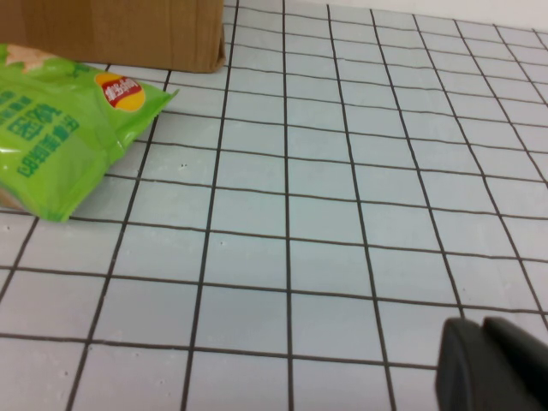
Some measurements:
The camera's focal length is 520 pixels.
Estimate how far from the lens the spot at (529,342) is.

about 101 mm

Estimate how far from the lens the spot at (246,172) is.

about 348 mm

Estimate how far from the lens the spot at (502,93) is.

about 473 mm

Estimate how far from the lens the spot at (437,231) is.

about 332 mm

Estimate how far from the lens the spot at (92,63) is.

about 418 mm

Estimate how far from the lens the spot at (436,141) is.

about 404 mm

